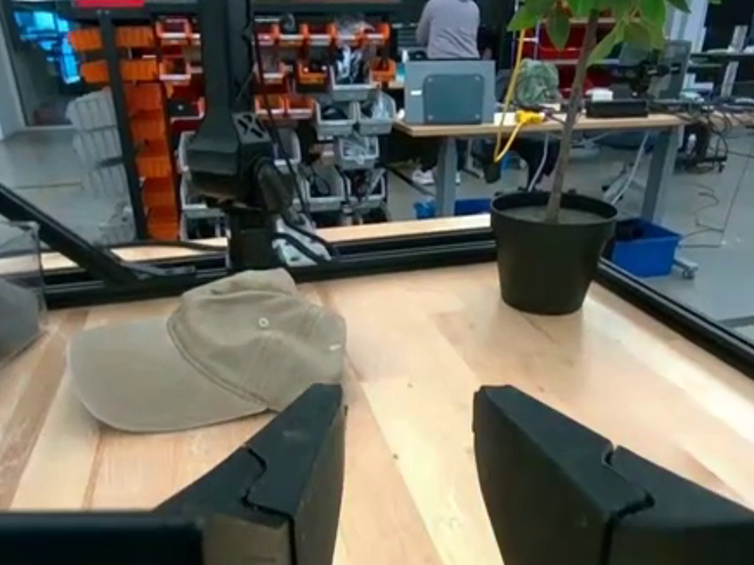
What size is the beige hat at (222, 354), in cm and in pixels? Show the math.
True size ≈ 19.5 cm
Opposite edges: (84, 403), (336, 315)
Size in the image = √((336 - 84)² + (403 - 315)²) = 267 px
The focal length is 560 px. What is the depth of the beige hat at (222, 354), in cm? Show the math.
Depth = focal length × true size / size in the image = 560 × 19.5 / 267 = 40.9 cm
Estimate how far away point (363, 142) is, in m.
2.010
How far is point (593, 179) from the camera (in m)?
3.410
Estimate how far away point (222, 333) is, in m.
0.413
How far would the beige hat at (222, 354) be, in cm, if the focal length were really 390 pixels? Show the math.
Depth = focal length × true size / size in the image = 390 × 19.5 / 267 = 28.5 cm
